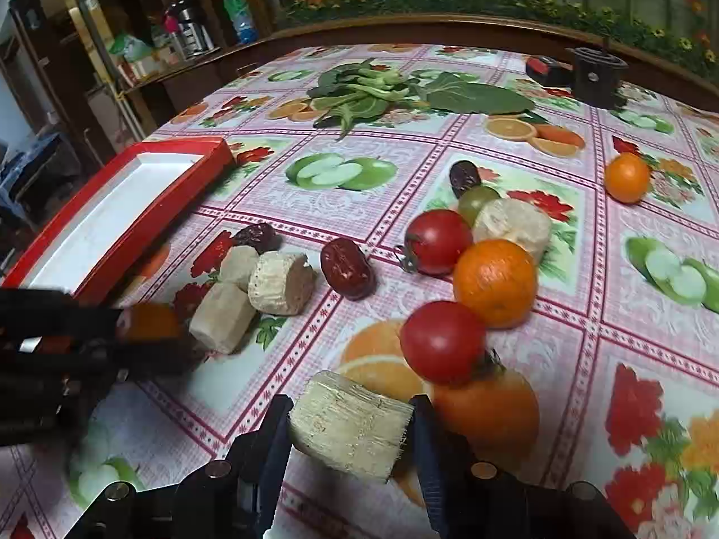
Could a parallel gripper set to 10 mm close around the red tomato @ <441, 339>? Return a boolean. false
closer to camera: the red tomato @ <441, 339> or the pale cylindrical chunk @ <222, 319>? red tomato
